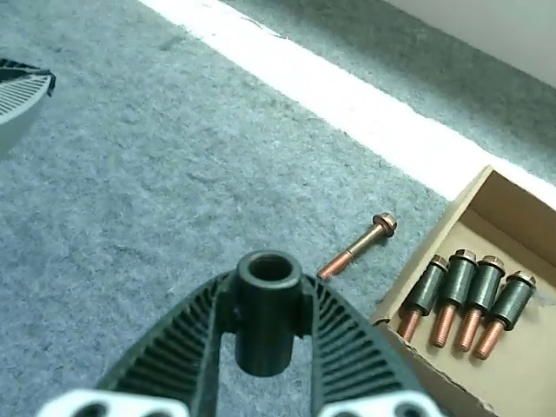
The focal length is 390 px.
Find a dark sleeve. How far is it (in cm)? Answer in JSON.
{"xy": [263, 309], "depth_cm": 11.0}
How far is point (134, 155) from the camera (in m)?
0.315
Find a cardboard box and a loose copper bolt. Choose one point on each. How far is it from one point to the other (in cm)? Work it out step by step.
Cardboard box: pixel (512, 199), depth ≈ 29.9 cm
Loose copper bolt: pixel (355, 247), depth ≈ 29.2 cm
Offset across the image ≈ 12.5 cm
Depth offset = 29.9 − 29.2 = 0.7 cm
Total distance = √(offset across the image² + depth offset²) = √(12.5² + 0.7²) = 12.5 cm
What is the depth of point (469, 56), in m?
0.431
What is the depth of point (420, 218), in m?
0.322
